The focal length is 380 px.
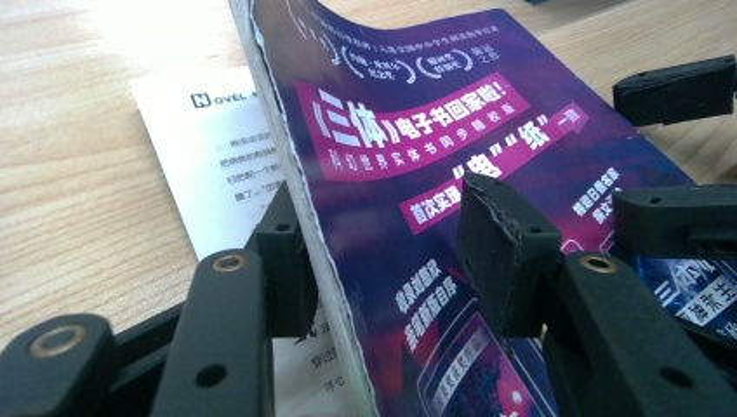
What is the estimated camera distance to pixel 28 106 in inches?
5.05

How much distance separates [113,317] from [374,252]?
0.234ft

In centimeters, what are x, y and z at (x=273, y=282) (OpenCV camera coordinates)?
(-1.9, 1.5, 7.7)

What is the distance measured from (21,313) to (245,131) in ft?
0.270

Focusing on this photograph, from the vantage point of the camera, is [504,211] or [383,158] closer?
[504,211]

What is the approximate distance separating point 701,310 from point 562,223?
0.049 m

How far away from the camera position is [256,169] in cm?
13.0

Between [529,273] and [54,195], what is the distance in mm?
134

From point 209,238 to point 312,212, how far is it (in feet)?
0.183

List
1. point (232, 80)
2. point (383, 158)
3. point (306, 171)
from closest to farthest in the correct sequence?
point (306, 171) → point (383, 158) → point (232, 80)

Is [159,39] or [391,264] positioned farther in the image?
[159,39]

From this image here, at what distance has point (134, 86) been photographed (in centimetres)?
14.0

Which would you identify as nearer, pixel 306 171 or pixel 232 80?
pixel 306 171

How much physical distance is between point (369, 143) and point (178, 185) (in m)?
0.064

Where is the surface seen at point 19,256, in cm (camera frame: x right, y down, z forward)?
(-9.6, 1.3, 10.3)

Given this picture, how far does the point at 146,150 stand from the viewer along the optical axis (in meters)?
0.127

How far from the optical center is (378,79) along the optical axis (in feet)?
0.486

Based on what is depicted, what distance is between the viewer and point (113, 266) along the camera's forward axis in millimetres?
106

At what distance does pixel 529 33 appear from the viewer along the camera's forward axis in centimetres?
19.0

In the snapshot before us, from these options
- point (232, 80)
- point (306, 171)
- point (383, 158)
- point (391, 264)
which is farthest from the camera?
point (232, 80)

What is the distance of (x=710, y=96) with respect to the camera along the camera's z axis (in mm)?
155

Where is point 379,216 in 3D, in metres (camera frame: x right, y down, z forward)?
(0.004, 0.002, 0.109)

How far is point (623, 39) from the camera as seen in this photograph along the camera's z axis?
22.1cm
